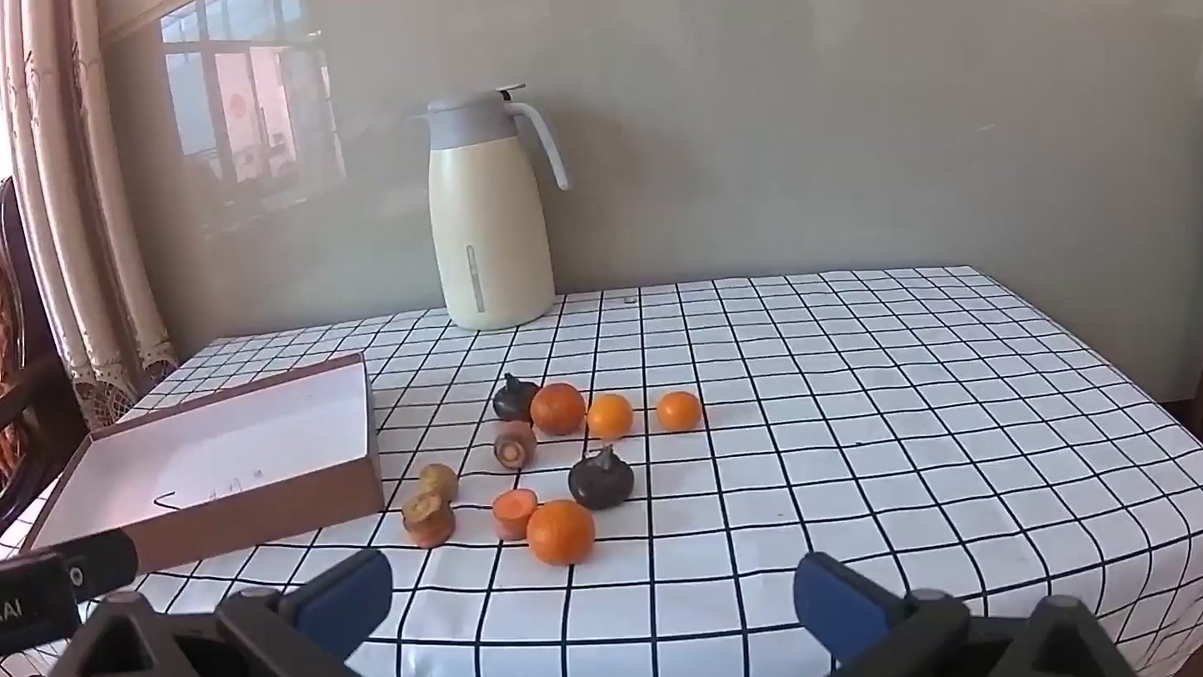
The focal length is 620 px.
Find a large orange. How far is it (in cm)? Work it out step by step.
Position in the image: (561, 529)
Edges: (526, 532), (594, 532)
Size in the image = 594 - 526 = 68 px
Real size: about 3.9 cm
Distance from the camera = focal length * real size / size in the image = 620 * 3.9 / 68 = 35.6 cm
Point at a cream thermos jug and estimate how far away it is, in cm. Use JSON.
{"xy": [487, 225], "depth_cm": 65.5}
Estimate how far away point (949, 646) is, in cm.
7.2
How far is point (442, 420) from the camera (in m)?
0.540
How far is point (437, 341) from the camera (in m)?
0.703
